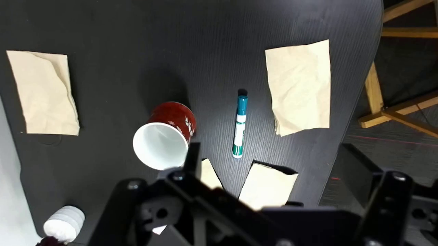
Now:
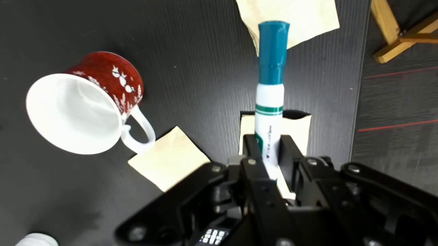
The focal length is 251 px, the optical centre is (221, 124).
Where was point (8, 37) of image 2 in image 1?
[120, 78]
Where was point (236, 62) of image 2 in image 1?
[260, 130]
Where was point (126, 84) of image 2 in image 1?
[190, 130]
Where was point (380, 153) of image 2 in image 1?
[345, 201]
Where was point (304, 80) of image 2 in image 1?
[299, 151]
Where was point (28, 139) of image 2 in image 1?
[100, 141]
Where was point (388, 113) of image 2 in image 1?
hidden
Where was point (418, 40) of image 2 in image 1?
[395, 118]
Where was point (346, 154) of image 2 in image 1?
[315, 204]
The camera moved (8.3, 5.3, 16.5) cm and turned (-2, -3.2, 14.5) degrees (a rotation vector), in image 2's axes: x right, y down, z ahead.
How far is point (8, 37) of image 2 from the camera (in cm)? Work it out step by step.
In image 1: (120, 78)
Lens distortion: small
Without the rotation = (120, 78) rotated by (2, 3.2, -14.5) degrees = (126, 95)
Disparity in x = 126 - 8 = 118 px
Pixels from centre = 126 - 221 = -95 px
Depth = (focal length * move right - pixels from centre * move ahead) / disparity = (251 * 8.3 - (-95) * 16.5) / 118 = (2083.3 - (-1567.5)) / 118 = 3650.8 / 118 = 30.9 cm
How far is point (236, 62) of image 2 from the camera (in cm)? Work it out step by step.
In image 1: (260, 130)
Lens distortion: small
Without the rotation = (260, 130) rotated by (2, 3.2, -14.5) degrees = (274, 110)
Disparity in y = 110 - 62 = 48 px
Pixels from centre = 110 - 124 = -14 px
Depth = (focal length * move down - pixels from centre * move ahead) / disparity = (251 * 5.3 - (-14) * 16.5) / 48 = (1330.3 - (-231)) / 48 = 1561.3 / 48 = 32.5 cm
